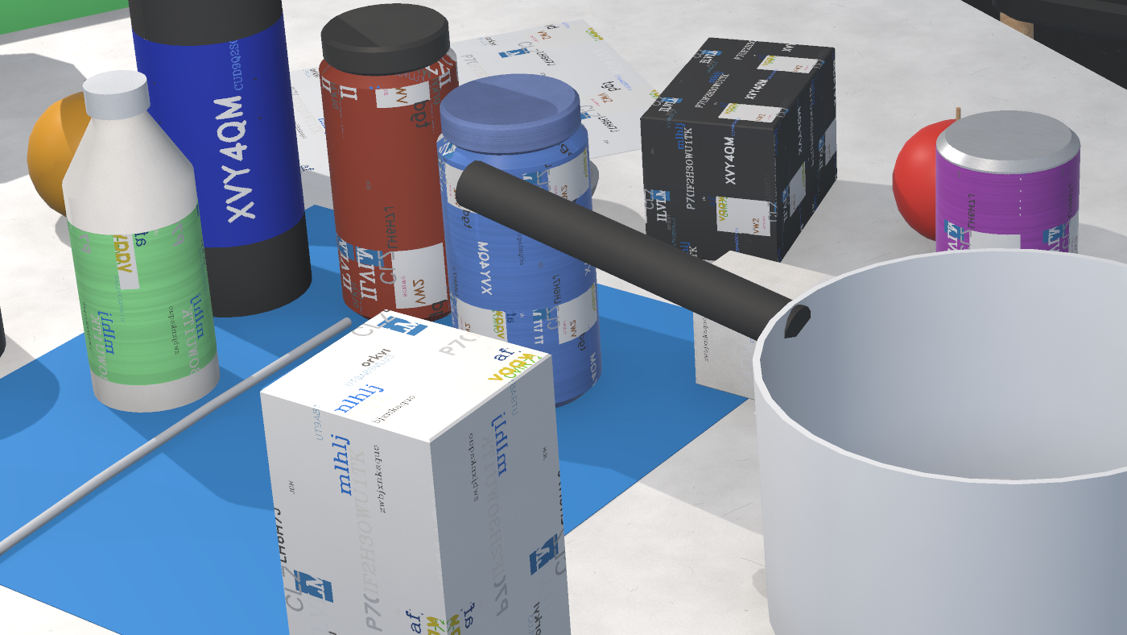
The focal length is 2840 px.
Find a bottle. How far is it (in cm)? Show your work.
Pixel: (138, 255)
Edge pixels: (113, 71), (159, 410)
Size in pixels = √((159 − 113)² + (410 − 71)²) = 342 px
Real size ≈ 16.6 cm
Depth = focal length × real size / size in pixels = 2840 × 16.6 / 342 = 137.8 cm
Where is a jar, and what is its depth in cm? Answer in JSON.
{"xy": [503, 259], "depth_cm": 131.1}
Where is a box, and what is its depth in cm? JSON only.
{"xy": [741, 148], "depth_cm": 145.4}
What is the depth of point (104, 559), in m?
1.26
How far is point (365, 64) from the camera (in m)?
1.38
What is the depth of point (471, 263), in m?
1.32
